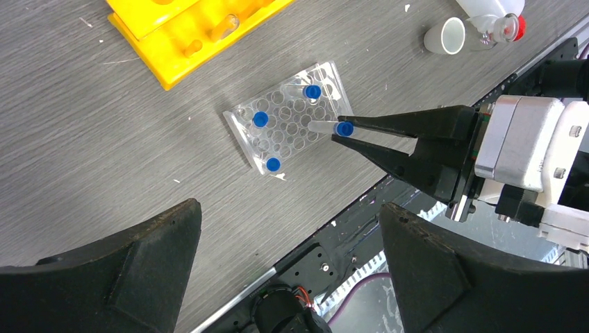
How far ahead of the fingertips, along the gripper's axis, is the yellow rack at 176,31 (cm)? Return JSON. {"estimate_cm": 19.6}
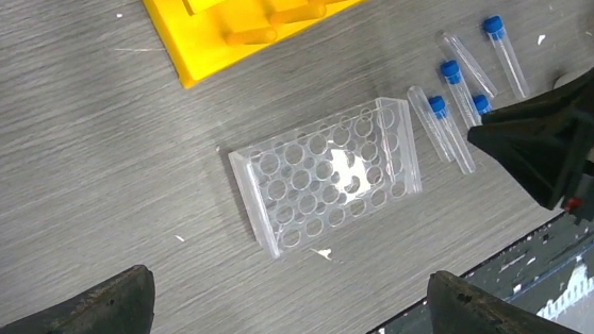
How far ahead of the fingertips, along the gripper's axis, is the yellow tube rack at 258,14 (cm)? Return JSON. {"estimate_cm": 20.8}
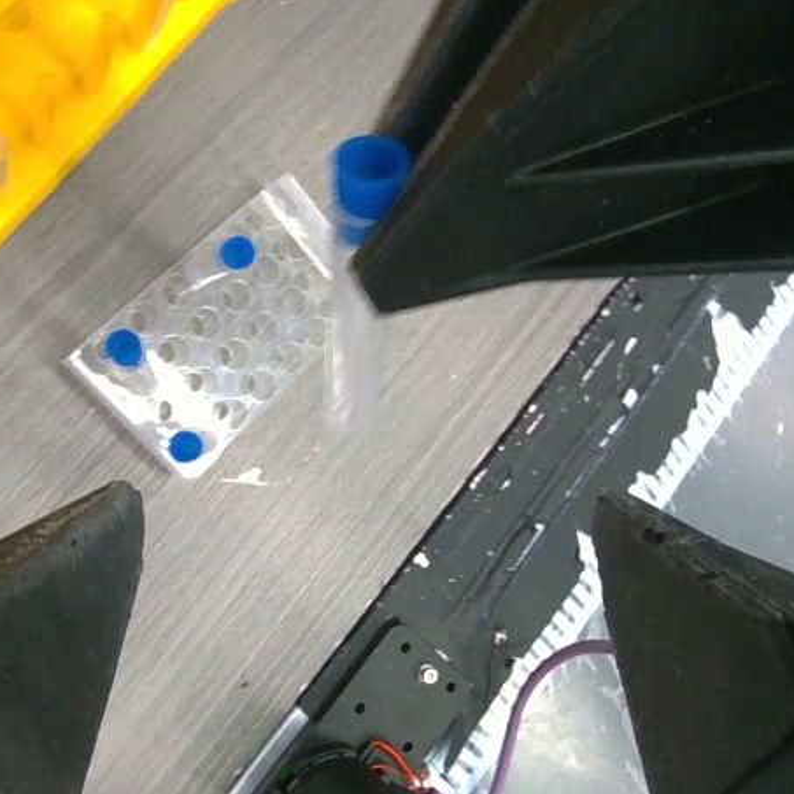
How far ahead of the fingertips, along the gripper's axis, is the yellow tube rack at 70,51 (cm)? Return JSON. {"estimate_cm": 24.5}
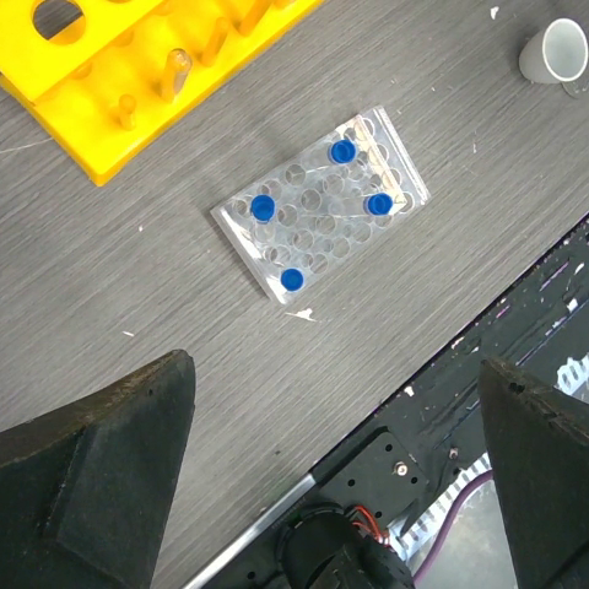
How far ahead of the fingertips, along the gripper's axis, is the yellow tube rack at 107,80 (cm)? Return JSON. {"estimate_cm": 21.5}
